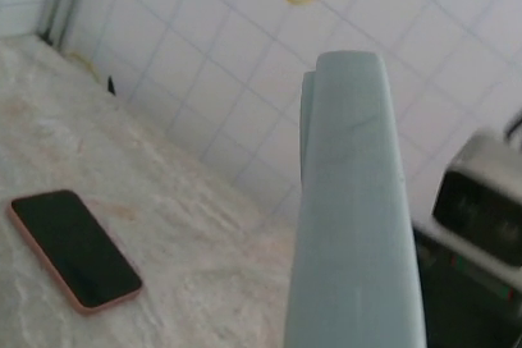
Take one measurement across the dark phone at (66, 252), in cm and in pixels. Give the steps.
Actual size ≈ 7.2 cm
Endpoints: (46, 267), (101, 227)
Size in pixels = sqrt((101 - 46)^2 + (267 - 227)^2) = 68 px
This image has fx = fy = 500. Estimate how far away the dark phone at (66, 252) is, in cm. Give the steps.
Depth = focal length * actual size / size in pixels = 500 * 7.2 / 68 = 52.9 cm
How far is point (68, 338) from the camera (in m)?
0.446
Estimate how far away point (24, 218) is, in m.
0.493
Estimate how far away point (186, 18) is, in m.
0.729
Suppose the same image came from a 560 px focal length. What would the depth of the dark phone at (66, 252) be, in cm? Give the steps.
Depth = focal length * actual size / size in pixels = 560 * 7.2 / 68 = 59.3 cm
